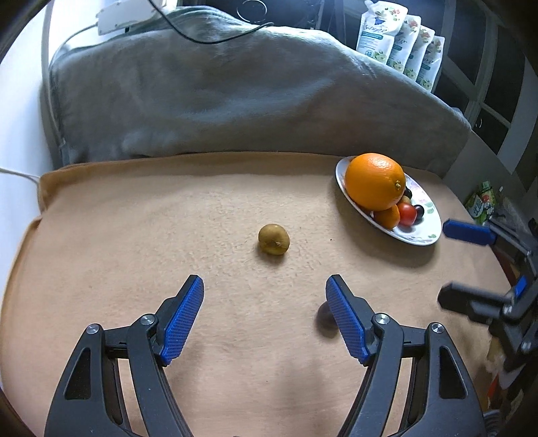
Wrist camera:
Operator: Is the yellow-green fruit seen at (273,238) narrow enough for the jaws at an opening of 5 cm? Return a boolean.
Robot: True
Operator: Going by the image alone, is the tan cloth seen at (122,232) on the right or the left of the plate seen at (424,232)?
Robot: left
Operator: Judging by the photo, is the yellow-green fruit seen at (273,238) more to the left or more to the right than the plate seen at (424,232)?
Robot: left
